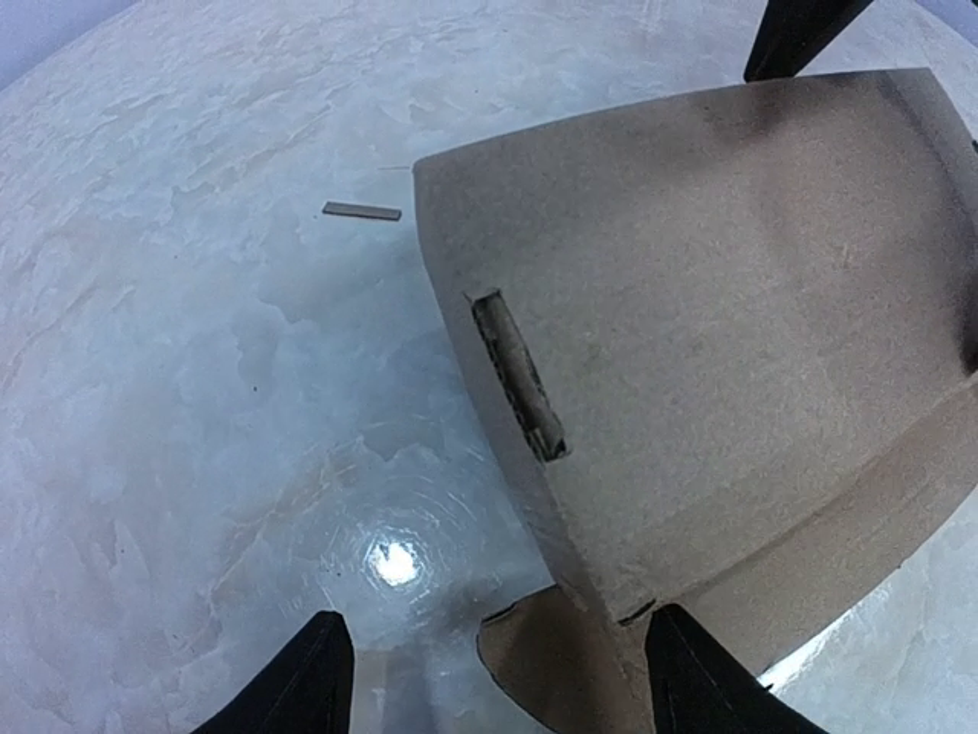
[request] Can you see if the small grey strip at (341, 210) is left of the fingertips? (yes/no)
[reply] Yes.
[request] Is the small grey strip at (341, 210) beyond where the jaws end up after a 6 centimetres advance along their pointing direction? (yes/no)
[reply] Yes.
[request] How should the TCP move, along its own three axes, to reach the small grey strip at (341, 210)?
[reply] Left by 5.5 centimetres, then up by 5.7 centimetres, then forward by 13.0 centimetres.
